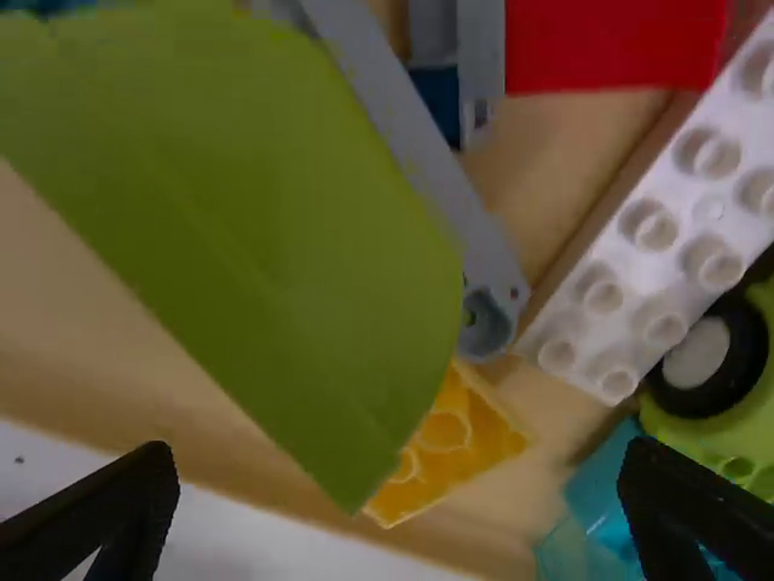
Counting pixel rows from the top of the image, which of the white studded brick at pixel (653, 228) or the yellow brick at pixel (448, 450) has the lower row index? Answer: the white studded brick
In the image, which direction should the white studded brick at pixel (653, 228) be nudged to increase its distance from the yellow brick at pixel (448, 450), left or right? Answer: right
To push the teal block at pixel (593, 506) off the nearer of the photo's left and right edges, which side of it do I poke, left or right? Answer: left
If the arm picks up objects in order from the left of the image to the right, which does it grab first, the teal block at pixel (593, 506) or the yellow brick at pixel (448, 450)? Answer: the yellow brick
